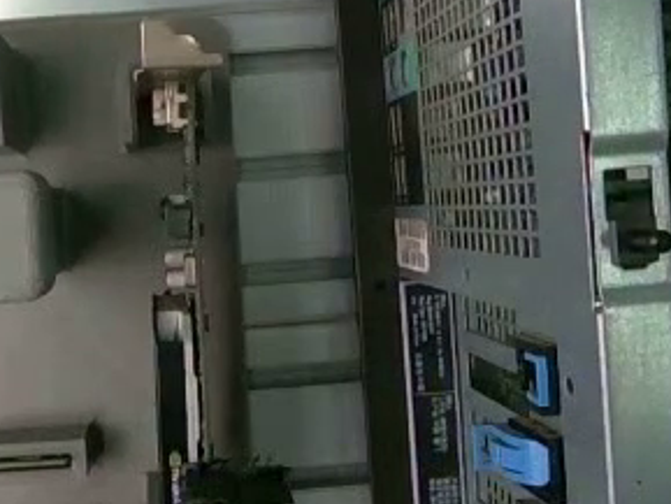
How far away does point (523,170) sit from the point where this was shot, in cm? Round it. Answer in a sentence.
From the lens, point (523,170) is about 22 centimeters away.

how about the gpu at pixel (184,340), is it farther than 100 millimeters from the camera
Yes

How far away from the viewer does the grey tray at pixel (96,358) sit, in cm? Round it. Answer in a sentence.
Seen from the camera, the grey tray at pixel (96,358) lies at a depth of 33 centimeters.

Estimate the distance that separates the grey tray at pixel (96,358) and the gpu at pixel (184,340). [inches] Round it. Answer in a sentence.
Measured in 3D, the distance from the grey tray at pixel (96,358) to the gpu at pixel (184,340) is 3 inches.

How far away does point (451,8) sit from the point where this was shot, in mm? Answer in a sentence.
The camera sees point (451,8) at a depth of 261 millimeters.

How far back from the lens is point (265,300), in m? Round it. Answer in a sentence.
Measured from the camera, point (265,300) is 0.35 meters away.

